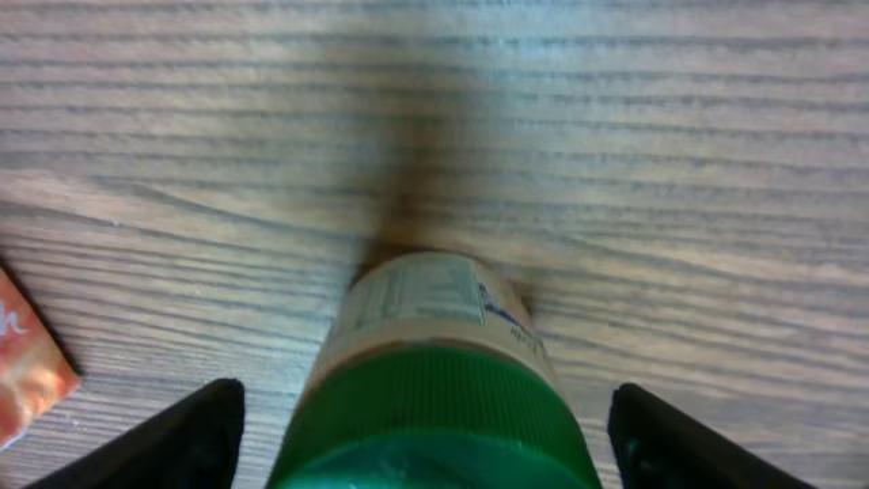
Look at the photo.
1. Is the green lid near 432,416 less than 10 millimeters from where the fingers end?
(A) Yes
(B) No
B
